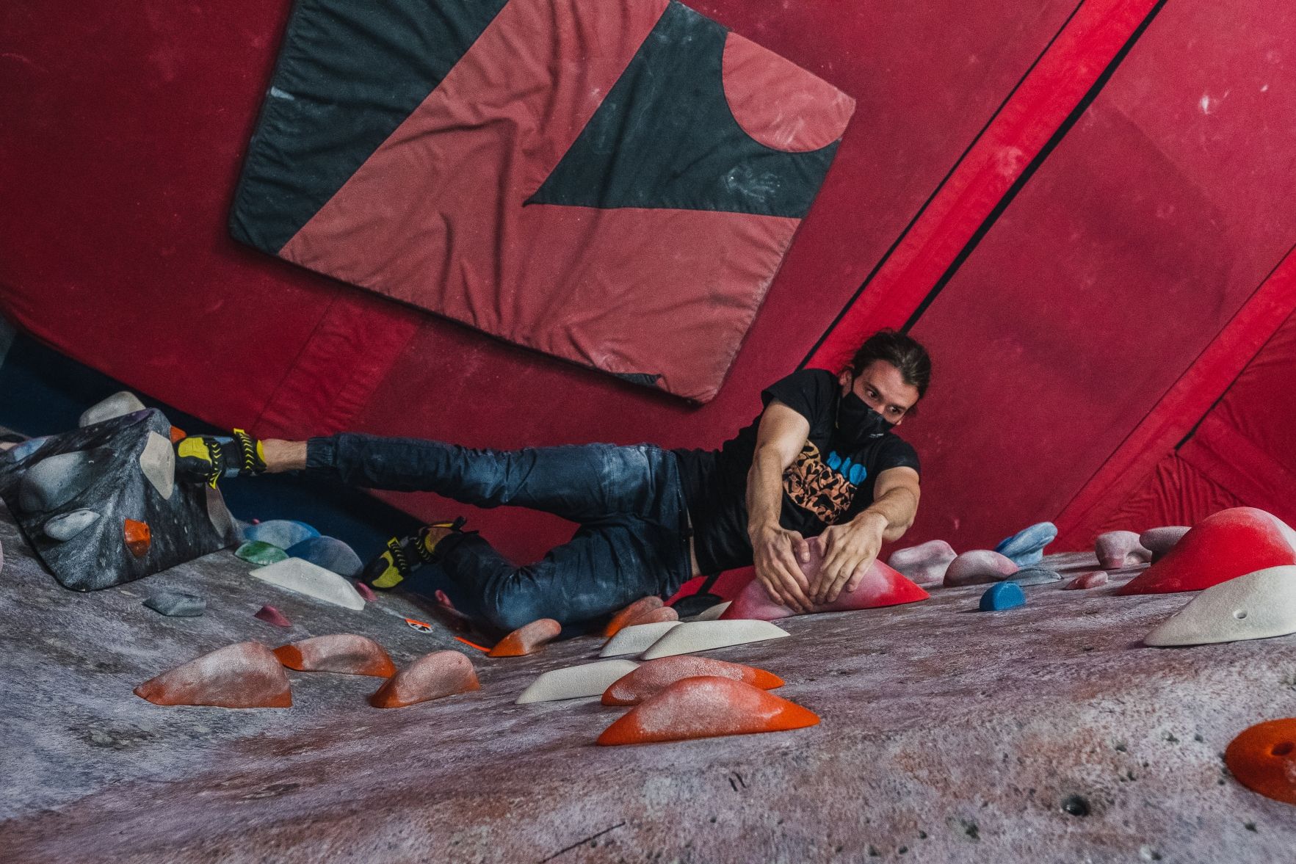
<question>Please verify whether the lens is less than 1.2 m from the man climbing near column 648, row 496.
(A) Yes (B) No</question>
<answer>B</answer>
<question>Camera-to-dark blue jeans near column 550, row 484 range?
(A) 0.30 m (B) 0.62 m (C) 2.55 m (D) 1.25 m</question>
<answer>C</answer>
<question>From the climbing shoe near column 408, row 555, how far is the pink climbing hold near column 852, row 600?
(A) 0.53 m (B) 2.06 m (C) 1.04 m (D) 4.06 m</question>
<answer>C</answer>
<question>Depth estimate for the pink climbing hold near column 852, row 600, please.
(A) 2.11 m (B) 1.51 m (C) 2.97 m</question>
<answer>A</answer>
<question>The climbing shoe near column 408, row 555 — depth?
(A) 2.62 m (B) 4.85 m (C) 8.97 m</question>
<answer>A</answer>
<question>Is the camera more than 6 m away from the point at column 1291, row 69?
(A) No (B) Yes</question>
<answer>A</answer>
